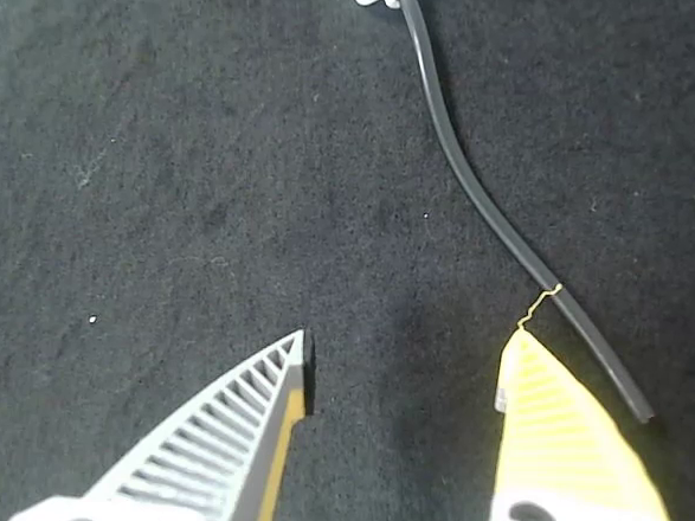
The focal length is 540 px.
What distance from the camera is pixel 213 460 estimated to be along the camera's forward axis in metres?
0.088

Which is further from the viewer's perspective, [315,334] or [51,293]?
[51,293]

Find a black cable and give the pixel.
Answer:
(467, 184)

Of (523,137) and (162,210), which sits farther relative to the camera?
(162,210)

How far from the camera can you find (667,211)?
5.47 inches

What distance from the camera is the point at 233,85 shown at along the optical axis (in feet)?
0.609

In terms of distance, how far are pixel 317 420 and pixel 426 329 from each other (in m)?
0.041

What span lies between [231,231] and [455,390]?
0.281 feet

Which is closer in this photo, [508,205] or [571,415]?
[571,415]

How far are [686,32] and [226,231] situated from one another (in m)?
0.143

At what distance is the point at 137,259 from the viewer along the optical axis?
18.5cm

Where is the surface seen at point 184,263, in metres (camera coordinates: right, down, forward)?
(-0.055, 0.001, 0.179)

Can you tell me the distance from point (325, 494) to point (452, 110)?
0.116 metres

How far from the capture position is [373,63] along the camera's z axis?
17.1cm

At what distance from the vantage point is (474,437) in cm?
14.2

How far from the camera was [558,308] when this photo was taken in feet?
0.465

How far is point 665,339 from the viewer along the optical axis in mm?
134

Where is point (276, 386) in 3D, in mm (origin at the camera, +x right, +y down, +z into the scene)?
(-14, 25, 106)
